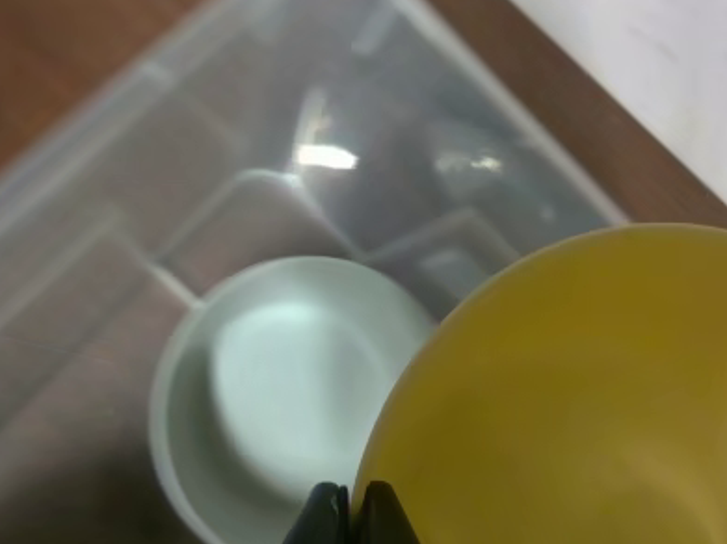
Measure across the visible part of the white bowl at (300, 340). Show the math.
Actual size ≈ 13.7 cm
Edge pixels: (197, 534), (339, 260)
Size in the image = √((339 − 197)² + (534 − 260)²) = 309 px
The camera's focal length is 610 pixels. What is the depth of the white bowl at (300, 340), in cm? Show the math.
Distance = focal length × actual size / size in the image = 610 × 13.7 / 309 = 27.0 cm
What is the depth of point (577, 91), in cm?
36.0
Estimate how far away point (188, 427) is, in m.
0.266
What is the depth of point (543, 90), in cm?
35.3
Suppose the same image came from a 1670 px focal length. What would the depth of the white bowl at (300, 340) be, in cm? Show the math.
Distance = focal length × actual size / size in the image = 1670 × 13.7 / 309 = 74.0 cm
